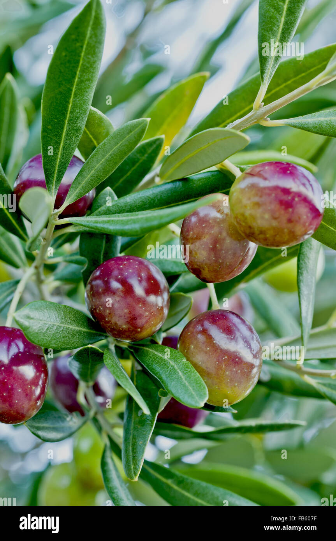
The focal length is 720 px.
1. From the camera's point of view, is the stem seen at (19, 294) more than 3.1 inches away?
Yes
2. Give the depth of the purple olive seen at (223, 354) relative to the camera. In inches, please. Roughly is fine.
7 inches
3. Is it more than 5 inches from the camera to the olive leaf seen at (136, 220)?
Yes
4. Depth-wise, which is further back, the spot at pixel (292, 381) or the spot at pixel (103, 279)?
The spot at pixel (292, 381)
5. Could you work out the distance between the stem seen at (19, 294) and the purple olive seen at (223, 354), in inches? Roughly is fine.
2 inches
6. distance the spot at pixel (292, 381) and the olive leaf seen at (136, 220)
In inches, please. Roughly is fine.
5 inches
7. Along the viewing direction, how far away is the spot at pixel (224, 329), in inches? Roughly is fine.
7 inches
